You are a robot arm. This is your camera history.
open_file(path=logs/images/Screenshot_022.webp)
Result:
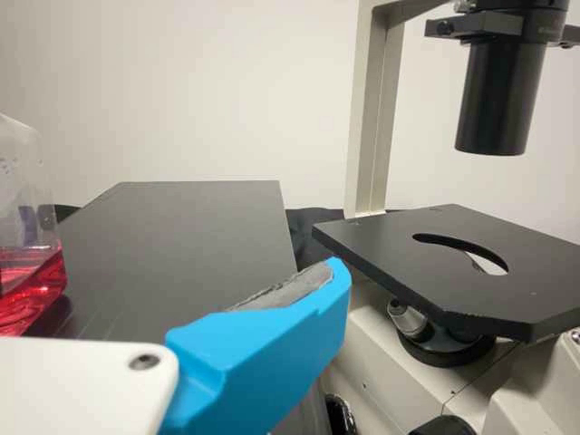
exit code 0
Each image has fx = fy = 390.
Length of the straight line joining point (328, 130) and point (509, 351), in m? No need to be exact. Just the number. 0.80
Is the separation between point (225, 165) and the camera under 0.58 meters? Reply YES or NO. NO
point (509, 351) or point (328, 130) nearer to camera point (509, 351)
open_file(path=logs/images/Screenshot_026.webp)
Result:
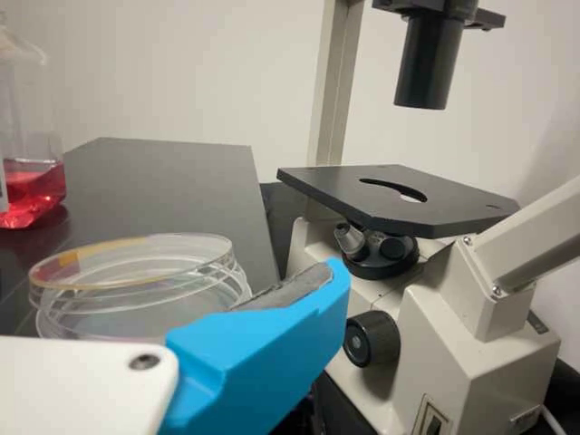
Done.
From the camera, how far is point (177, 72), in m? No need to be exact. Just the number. 1.03
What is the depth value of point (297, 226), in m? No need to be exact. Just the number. 0.46
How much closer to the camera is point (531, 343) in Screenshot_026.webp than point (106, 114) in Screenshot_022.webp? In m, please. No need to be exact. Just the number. 0.69
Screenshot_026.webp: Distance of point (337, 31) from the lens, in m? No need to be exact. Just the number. 0.44
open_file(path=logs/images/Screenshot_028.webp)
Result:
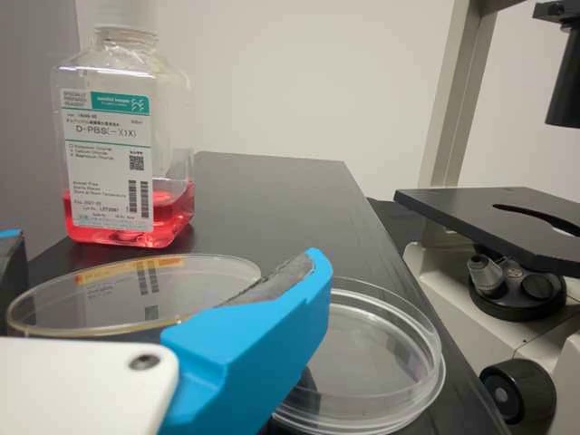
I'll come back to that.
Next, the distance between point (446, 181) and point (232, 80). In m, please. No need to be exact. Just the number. 0.76
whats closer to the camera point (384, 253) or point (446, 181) point (384, 253)
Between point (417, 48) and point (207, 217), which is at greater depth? point (417, 48)
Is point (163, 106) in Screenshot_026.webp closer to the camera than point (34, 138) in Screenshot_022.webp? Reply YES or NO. NO
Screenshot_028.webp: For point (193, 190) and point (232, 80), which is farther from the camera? point (232, 80)
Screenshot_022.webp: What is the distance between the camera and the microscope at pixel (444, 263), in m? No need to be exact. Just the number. 0.29
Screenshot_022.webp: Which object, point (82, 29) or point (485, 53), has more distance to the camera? point (82, 29)
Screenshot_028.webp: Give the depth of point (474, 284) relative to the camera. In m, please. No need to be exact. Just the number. 0.37
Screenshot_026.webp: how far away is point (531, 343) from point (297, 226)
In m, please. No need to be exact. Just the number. 0.25
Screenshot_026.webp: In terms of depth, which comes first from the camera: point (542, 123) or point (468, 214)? point (468, 214)
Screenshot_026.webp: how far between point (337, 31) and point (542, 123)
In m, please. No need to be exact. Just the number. 0.29
